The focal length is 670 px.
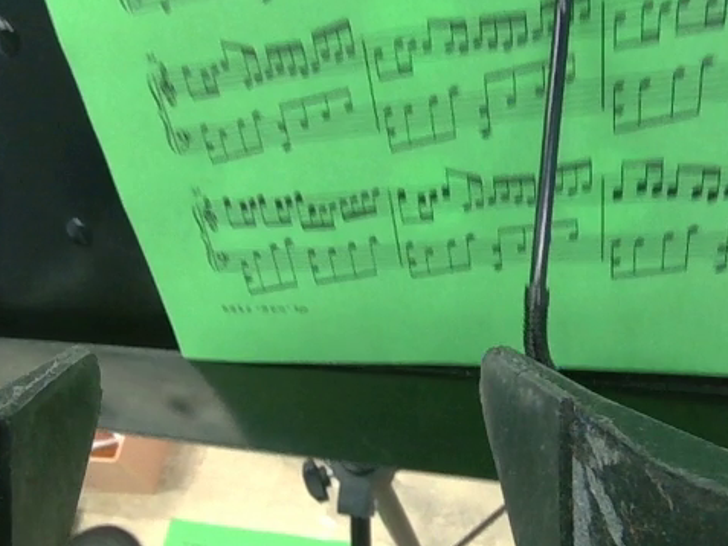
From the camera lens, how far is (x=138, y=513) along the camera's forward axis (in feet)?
2.297

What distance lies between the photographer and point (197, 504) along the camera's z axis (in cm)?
69.3

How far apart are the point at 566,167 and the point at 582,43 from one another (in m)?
0.029

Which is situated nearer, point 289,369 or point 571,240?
point 571,240

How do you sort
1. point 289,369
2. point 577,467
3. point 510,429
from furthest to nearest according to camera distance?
point 289,369
point 510,429
point 577,467

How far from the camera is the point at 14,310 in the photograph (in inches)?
9.68

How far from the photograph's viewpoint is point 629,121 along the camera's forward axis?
15.7 cm

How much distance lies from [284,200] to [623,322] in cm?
9.8

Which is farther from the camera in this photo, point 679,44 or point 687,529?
point 679,44

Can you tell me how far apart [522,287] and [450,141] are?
0.046 m

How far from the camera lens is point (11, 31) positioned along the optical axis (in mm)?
179

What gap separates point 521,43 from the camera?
15.4cm

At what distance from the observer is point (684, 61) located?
148 mm

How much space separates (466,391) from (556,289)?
4.0 cm

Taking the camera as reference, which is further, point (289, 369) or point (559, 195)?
point (289, 369)

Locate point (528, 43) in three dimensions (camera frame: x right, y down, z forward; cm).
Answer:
(3.6, -5.1, 15.4)

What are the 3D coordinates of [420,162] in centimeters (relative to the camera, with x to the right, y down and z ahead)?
(1.4, -2.8, 17.4)

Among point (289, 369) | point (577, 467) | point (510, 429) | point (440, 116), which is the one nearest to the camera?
point (577, 467)

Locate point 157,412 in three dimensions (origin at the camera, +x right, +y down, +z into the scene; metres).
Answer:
(-0.070, 0.047, 0.216)

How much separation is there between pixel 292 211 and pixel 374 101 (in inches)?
1.57

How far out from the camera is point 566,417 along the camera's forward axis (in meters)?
0.107

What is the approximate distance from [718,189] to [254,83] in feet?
0.374

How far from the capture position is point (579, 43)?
0.495 ft
